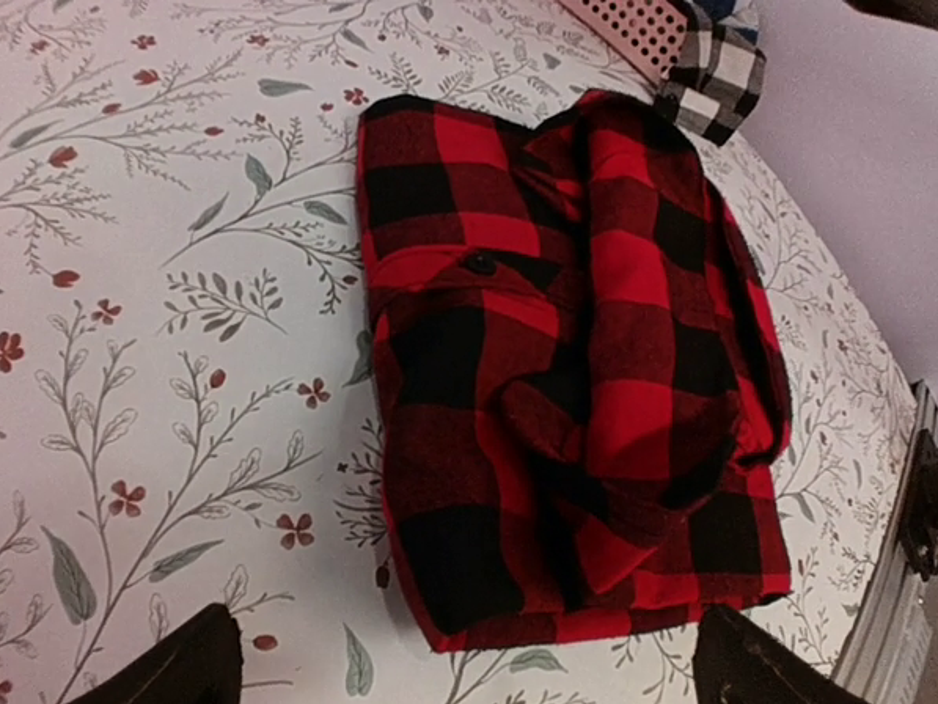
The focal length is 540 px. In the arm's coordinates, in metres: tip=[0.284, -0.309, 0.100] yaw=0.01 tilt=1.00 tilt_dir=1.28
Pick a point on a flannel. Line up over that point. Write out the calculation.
Flannel: pixel (582, 373)
Going straight down, the gripper lands at: (352, 632)
Error right in the picture ≈ 0.078 m
Error up in the picture ≈ 0.102 m
Picture right, in the arm's axes = (cos(yaw), sin(yaw)) = (cos(0.01), sin(0.01)) = (1.000, 0.010)
Picture up, in the arm's axes = (-sin(yaw), cos(yaw)) = (-0.010, 1.000)
Move = error right × picture right + error up × picture up = 0.078 × (1.000, 0.010) + 0.102 × (-0.010, 1.000) = (0.077, 0.103) m
Target = tip + move = (0.284, -0.309) + (0.077, 0.103) = (0.361, -0.206) m
Length of the move = √(0.077² + 0.103²) = 0.129 m
Already lined up (within 0.02 m)? 0.129 ≥ 0.02, so no
